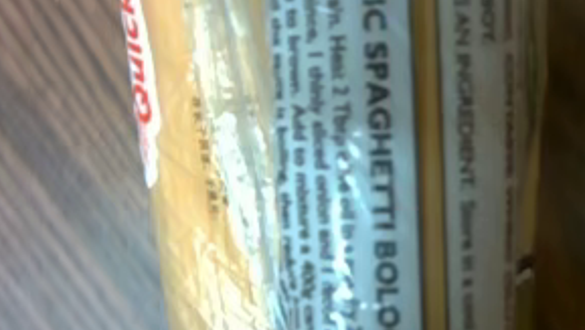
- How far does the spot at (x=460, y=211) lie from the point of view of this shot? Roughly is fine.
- 2 inches
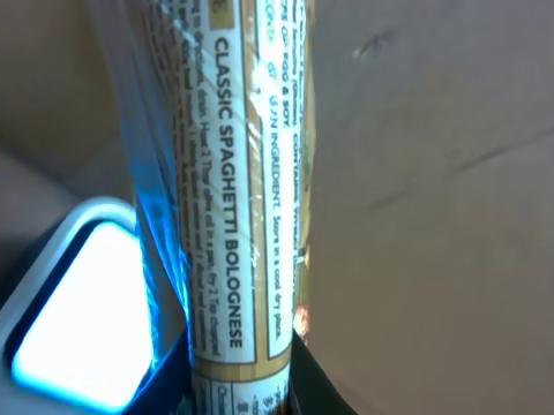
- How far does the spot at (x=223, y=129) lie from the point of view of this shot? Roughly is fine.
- 2 inches
